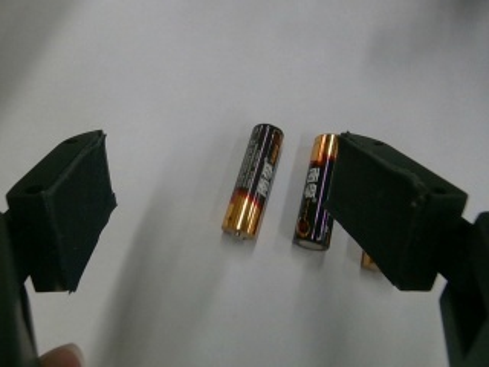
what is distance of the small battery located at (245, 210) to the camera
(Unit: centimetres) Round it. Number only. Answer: 13
